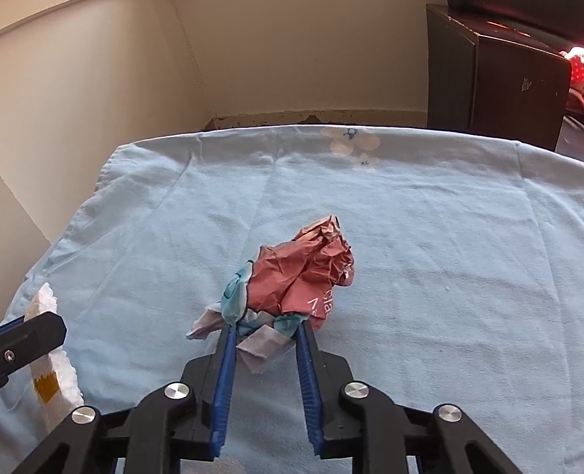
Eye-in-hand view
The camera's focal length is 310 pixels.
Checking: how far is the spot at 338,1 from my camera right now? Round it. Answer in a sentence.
The scene depth at the spot at 338,1 is 86 cm.
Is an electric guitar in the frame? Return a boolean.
False
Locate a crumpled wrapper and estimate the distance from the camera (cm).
295,282, 13 cm
